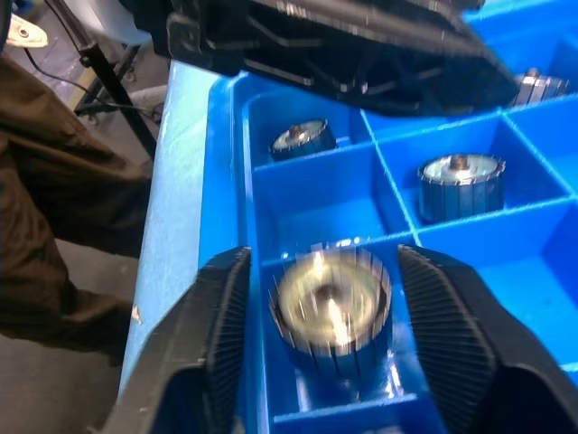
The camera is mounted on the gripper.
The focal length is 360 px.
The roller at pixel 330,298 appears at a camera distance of 10.9 centimetres.
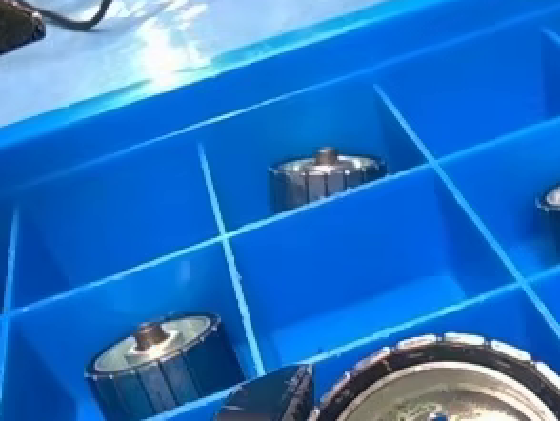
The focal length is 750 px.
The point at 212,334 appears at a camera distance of 17.3 centimetres.
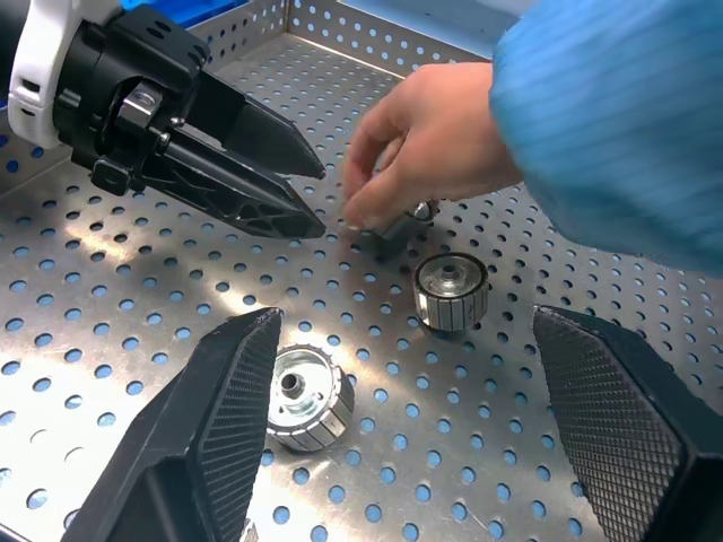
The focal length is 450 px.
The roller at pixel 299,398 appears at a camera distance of 17.4 centimetres.
